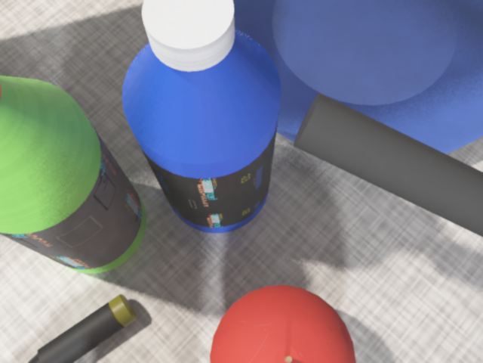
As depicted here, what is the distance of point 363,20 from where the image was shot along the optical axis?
35.5 cm

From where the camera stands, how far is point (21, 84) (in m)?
0.182

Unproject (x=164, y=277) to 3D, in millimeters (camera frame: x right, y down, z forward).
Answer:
(-47, 59, 299)

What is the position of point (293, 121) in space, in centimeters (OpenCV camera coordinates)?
(3.4, -3.8, 31.5)

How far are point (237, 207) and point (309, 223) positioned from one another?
65 mm

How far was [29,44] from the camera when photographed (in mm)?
356

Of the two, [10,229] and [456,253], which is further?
[456,253]

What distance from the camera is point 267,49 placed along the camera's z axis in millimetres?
345

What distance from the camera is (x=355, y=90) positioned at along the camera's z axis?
1.103ft

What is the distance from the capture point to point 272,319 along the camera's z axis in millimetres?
228

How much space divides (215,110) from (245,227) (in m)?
0.138

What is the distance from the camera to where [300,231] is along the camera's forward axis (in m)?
0.308

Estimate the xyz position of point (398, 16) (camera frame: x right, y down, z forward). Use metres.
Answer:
(0.114, -0.120, 0.356)

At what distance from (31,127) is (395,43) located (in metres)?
0.266

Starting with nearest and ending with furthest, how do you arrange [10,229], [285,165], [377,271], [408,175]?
[408,175] → [10,229] → [377,271] → [285,165]

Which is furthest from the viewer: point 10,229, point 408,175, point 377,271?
point 377,271

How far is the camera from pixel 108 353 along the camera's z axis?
0.285 m

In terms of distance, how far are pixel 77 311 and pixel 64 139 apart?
14.5 cm

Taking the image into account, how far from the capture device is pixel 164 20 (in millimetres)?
158

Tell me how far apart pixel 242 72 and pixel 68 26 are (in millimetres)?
231

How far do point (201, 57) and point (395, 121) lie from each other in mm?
198
